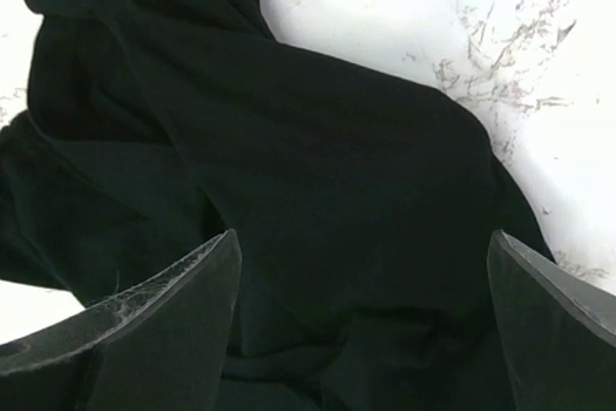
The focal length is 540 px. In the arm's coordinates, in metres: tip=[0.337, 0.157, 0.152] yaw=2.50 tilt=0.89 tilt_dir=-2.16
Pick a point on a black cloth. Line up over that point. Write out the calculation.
Black cloth: at (173, 125)
Spot straight below the gripper: (378, 224)
Error right in the image ≈ -0.098 m
Error up in the image ≈ 0.047 m
Image right, in the arm's axes = (cos(yaw), sin(yaw)) = (cos(2.50), sin(2.50)) = (-0.801, 0.598)
Image up, in the arm's axes = (-sin(yaw), cos(yaw)) = (-0.598, -0.801)
Move = error right × image right + error up × image up = -0.098 × (-0.801, 0.598) + 0.047 × (-0.598, -0.801) = (0.050, -0.096) m
Target = tip + move = (0.337, 0.157) + (0.050, -0.096) = (0.387, 0.061) m
Distance to move = √(0.050² + (-0.096)²) = 0.108 m
Already lined up (within 0.02 m)? 0.108 ≥ 0.02, so no
